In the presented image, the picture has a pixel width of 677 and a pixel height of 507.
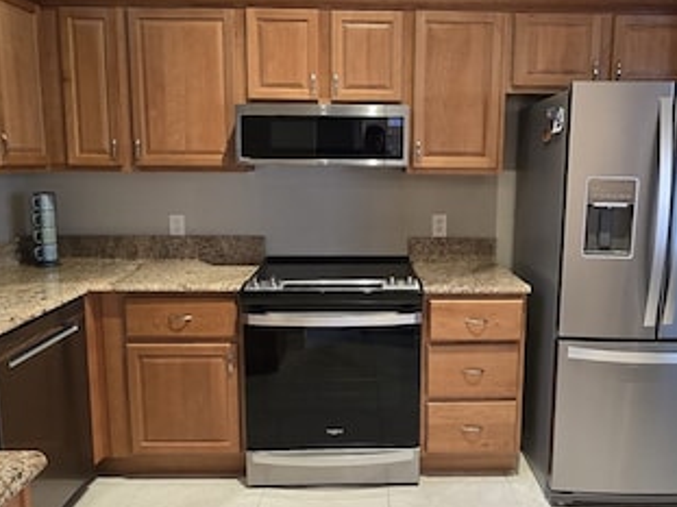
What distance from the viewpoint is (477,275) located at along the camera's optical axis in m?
2.71

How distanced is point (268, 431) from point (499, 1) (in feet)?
6.94

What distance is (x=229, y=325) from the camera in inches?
99.9

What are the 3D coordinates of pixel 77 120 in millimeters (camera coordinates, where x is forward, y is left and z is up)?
(2782, 1163, 597)

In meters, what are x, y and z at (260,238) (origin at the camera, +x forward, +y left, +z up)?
(3.09, 0.39, 0.08)

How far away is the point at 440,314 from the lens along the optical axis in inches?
98.5

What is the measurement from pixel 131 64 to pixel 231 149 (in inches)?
22.3

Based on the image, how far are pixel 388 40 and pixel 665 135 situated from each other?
122cm

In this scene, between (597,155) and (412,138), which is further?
(412,138)

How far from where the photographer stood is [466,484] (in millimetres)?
2615

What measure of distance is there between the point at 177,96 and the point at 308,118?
0.63 m

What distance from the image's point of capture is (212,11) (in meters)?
2.67

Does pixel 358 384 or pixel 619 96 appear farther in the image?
pixel 358 384

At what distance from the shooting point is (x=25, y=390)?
2.07 m

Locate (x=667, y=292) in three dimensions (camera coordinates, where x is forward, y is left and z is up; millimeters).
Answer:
(2189, -1241, -147)

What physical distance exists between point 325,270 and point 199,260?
70cm

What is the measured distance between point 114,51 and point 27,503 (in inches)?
83.3

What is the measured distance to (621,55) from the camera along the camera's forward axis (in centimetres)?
263

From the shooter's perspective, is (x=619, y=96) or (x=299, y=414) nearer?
(x=619, y=96)

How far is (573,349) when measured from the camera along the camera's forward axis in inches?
91.3

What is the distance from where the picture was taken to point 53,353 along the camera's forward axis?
88.4 inches
